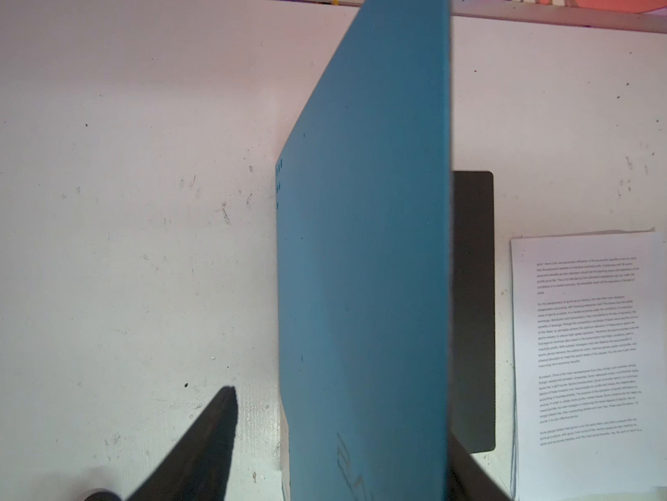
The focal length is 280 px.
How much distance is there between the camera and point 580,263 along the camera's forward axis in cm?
36.9

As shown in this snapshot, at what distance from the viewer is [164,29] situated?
0.864 feet

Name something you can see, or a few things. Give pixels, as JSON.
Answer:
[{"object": "blue cover", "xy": [365, 260]}]

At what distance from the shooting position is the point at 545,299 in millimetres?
359

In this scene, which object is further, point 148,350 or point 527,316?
point 527,316

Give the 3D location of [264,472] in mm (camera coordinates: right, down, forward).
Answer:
(-74, 220, 295)

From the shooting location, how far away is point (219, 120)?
276 millimetres

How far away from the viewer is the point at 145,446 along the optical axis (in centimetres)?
26.9

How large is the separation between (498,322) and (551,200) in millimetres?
154

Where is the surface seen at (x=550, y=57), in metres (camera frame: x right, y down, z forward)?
(0.260, -0.218, 0.355)

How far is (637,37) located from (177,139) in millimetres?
570

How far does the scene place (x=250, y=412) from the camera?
0.950 feet

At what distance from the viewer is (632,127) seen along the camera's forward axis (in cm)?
38.2

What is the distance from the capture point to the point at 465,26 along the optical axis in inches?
13.01

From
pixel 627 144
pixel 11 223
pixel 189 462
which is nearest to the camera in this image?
pixel 189 462

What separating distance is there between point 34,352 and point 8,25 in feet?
0.937

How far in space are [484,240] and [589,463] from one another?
30.0 cm

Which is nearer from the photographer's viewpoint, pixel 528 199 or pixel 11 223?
pixel 11 223
